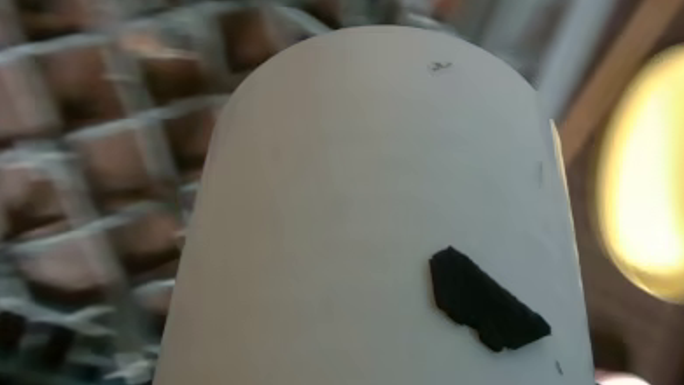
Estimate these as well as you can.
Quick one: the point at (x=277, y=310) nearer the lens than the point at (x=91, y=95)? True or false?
true
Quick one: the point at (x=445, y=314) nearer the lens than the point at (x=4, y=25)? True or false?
true
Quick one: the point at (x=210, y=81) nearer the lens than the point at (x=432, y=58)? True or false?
false
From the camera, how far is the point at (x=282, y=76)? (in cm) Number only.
9.0
